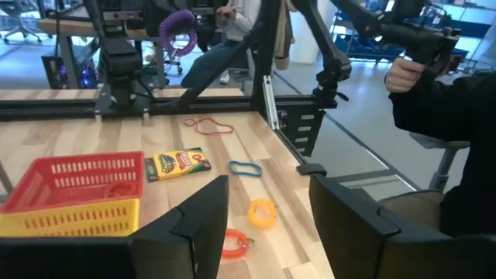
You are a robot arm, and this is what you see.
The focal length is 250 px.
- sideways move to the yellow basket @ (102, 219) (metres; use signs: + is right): -0.20
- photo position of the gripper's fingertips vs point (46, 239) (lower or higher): higher
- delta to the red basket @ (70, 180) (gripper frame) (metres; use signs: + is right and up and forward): [-0.30, -0.14, 0.25]
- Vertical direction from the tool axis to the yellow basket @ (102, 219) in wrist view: down
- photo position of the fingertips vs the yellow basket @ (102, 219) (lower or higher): higher
